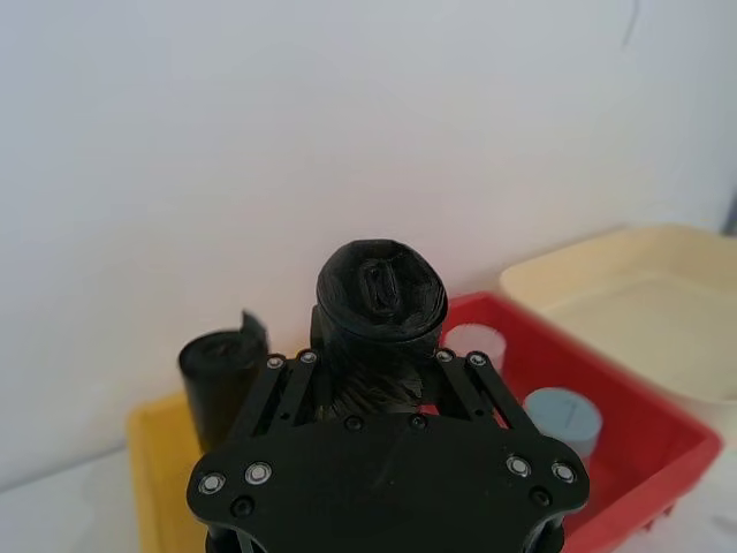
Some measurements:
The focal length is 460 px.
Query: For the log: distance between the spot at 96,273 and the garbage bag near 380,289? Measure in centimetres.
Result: Roughly 27.6 cm.
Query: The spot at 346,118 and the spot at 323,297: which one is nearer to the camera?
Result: The spot at 323,297.
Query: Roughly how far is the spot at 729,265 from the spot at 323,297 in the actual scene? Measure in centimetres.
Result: Roughly 68.0 cm.
